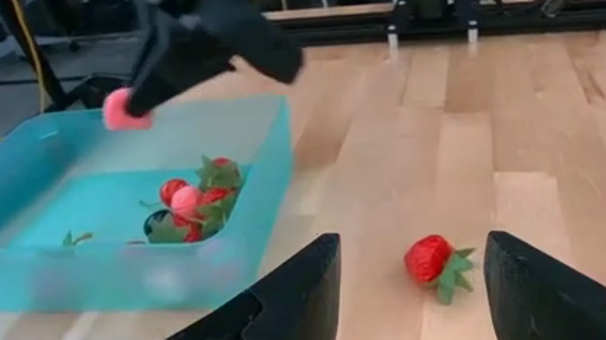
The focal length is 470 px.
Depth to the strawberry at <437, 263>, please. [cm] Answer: ~28.6 centimetres
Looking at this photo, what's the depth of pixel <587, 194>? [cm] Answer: ~33.1 centimetres
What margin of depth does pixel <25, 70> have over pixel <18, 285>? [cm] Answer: ~344.2 centimetres
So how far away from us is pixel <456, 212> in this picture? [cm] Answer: ~34.9 centimetres
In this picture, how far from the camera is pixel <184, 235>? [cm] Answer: ~36.2 centimetres
